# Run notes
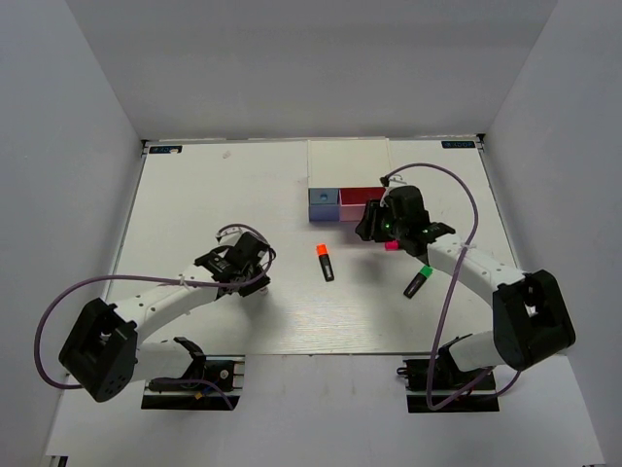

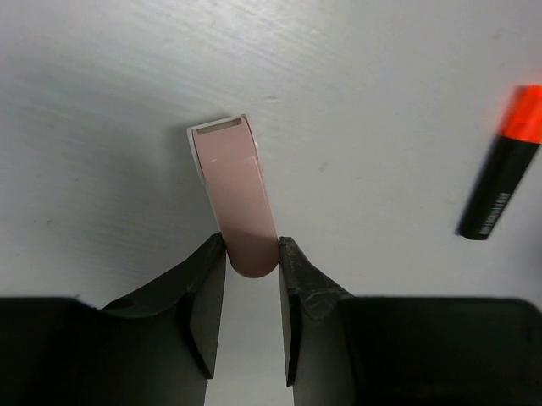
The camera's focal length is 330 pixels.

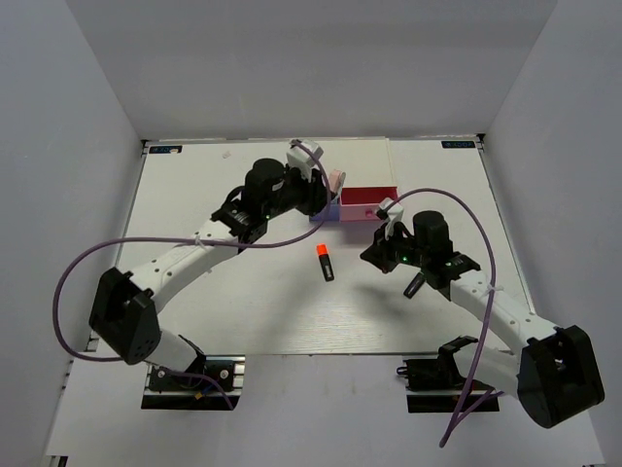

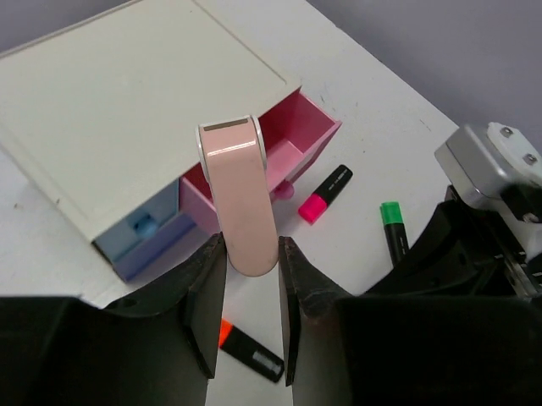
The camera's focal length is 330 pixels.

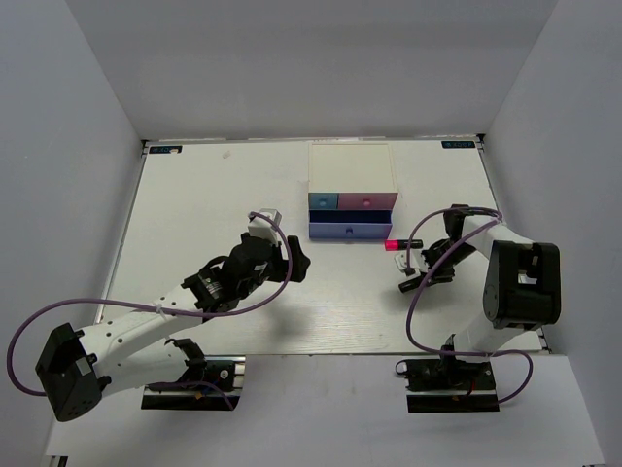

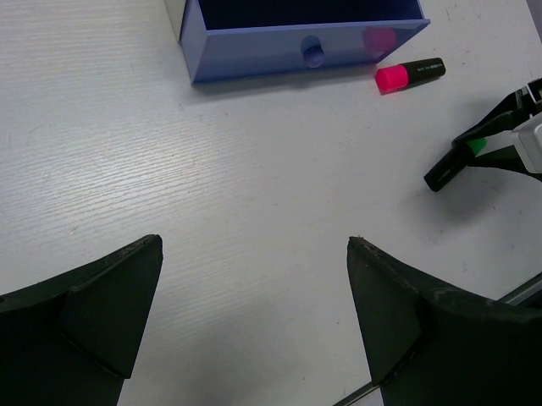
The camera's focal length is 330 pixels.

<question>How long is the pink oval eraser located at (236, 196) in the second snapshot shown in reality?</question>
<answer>6.9cm</answer>
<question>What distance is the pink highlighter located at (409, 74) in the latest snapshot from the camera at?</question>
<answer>38.0cm</answer>
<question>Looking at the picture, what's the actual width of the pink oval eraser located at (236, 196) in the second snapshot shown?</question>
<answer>2.2cm</answer>
